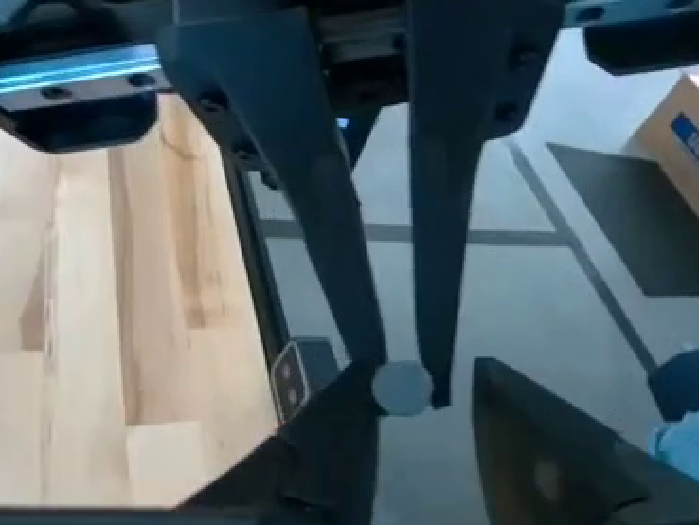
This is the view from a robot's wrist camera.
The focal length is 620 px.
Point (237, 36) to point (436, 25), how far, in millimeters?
About 37 mm, straight-line.
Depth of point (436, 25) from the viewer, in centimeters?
Close to 11.4 cm.
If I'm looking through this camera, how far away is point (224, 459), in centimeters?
Close to 37.7 cm.
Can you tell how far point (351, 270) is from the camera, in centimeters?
Around 12.1 cm.
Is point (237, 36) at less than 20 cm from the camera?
yes
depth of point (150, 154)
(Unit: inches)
It's about 21.2 in away.
